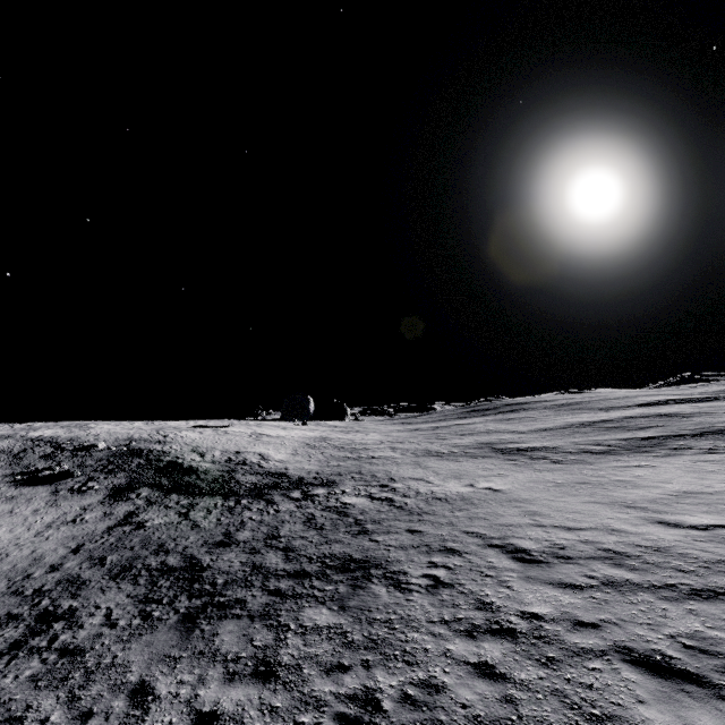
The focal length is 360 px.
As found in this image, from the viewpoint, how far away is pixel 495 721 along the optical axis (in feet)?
14.7

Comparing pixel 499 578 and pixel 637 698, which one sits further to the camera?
pixel 499 578

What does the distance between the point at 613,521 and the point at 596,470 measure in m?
8.85

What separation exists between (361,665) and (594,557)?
604cm

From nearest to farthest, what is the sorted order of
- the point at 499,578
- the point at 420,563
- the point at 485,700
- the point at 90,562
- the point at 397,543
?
the point at 485,700, the point at 499,578, the point at 420,563, the point at 397,543, the point at 90,562

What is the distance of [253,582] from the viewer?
1011 cm

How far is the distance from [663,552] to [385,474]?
16228mm

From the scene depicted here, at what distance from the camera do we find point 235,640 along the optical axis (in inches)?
287

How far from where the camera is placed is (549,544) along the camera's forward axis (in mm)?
9664

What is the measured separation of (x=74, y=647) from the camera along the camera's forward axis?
8141 millimetres

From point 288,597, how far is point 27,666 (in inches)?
212

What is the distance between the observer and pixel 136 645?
7.78 meters

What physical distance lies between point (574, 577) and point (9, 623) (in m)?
14.5

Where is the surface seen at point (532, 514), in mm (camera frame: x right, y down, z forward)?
(5824, 5205, 12383)

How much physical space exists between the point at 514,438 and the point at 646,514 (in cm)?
2315

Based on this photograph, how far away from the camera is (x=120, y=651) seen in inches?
299

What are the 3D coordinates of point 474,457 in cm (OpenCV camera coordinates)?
(804, 682, 2612)

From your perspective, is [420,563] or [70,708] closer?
[70,708]

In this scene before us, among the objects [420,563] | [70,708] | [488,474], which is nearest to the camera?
[70,708]

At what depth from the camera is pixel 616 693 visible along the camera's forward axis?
4.59 m

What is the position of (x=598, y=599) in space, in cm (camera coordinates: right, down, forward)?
(439, 441, 674)

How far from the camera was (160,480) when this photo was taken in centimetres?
2662

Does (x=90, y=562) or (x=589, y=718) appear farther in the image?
(x=90, y=562)
